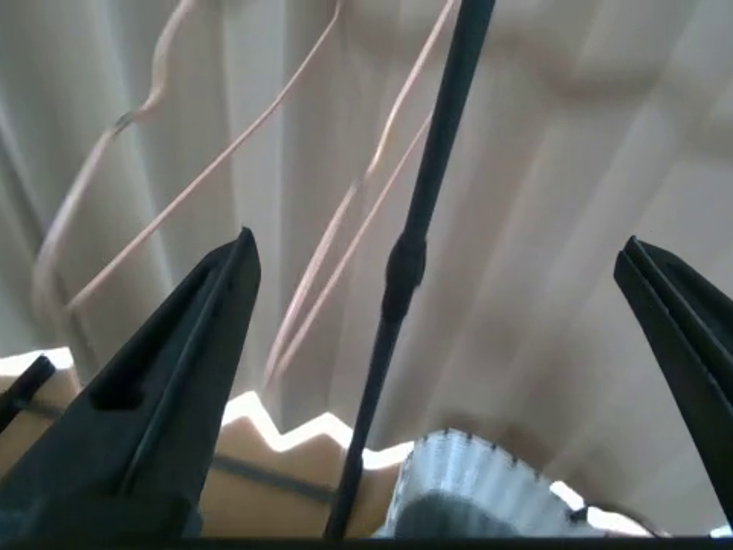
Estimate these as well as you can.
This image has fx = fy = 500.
Question: which is nearer, the surface at <158, 239> or the surface at <666, 263>
Answer: surface at <666, 263>

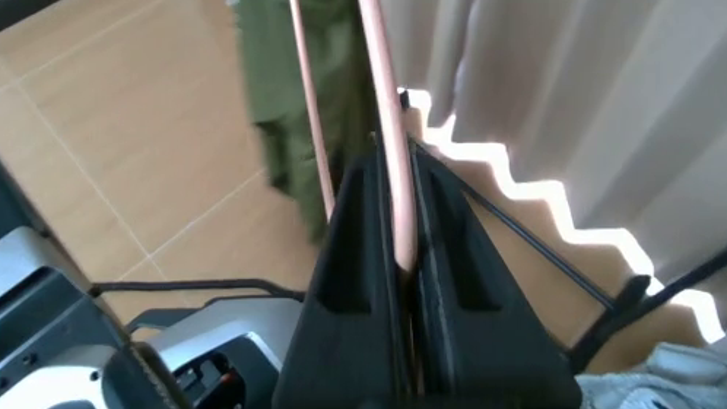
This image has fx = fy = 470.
Question: which is nearer, the surface at <698, 67> or the surface at <243, 243>
Answer: surface at <698, 67>

